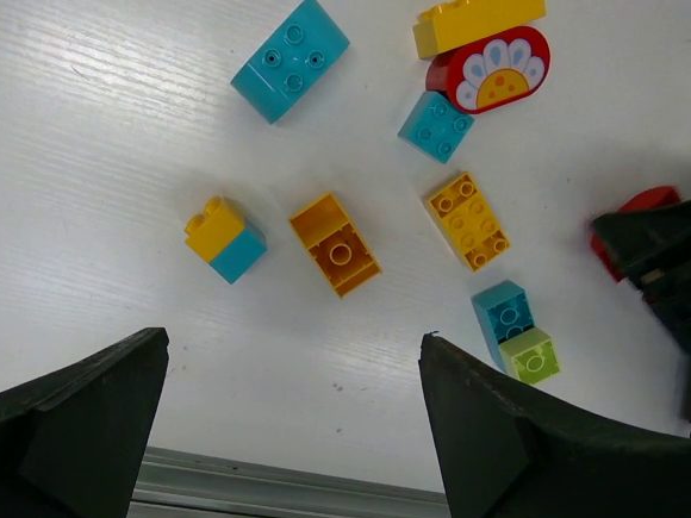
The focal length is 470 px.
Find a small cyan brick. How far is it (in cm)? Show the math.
Position in the image: (436, 126)
Edge pixels: (413, 110), (460, 140)
Span in the image = √((460 - 413)² + (140 - 110)²) = 56 px
Physical span ≈ 3.4 cm
Distance from the camera = focal length · physical span / span in the image = 470 · 3.4 / 56 = 28.5 cm
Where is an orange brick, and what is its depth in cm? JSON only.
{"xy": [335, 244], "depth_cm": 27.7}
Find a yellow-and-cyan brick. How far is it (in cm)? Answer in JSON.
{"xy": [224, 238], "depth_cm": 27.7}
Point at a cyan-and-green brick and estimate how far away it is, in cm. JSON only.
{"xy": [516, 331], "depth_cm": 34.0}
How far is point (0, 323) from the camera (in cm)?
30.8
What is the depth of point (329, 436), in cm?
37.7
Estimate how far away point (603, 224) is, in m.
0.308
